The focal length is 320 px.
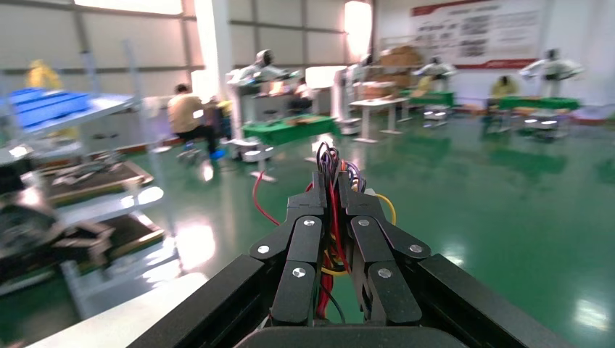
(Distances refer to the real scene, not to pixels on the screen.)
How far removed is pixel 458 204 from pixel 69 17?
16.860 ft

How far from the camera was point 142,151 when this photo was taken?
4.68 m

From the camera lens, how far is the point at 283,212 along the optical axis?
2.86 metres

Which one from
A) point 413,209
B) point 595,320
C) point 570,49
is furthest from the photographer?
point 570,49

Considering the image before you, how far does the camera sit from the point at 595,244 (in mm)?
2256

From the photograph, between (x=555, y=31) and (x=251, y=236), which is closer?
(x=251, y=236)

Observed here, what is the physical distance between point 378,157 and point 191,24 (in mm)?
3574

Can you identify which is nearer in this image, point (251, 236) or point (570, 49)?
point (251, 236)

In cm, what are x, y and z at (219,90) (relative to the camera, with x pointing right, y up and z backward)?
(-141.6, 135.4, -494.5)

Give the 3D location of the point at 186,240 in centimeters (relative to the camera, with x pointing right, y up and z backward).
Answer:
(-99.1, -50.7, -254.2)

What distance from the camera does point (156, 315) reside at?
0.96 metres

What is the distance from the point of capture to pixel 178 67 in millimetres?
4994

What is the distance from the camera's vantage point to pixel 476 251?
2275mm

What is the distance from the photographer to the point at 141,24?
4.52 m

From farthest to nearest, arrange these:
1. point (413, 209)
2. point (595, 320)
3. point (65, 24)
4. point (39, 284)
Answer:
point (65, 24) > point (413, 209) > point (39, 284) > point (595, 320)

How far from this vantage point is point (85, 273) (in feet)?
5.27

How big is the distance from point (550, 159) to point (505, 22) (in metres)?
3.45

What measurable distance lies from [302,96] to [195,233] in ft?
13.89

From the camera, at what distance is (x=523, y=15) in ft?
18.92

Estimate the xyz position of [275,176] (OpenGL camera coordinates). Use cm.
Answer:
(-40.2, 1.0, -368.9)

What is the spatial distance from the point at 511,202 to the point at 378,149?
80.78 inches

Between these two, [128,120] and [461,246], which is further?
[128,120]

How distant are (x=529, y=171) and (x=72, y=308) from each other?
4.37m
